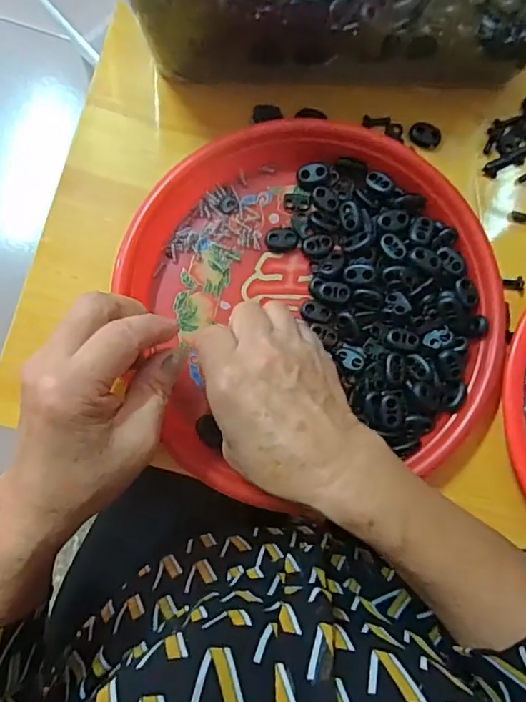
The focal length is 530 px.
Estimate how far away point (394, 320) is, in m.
0.321
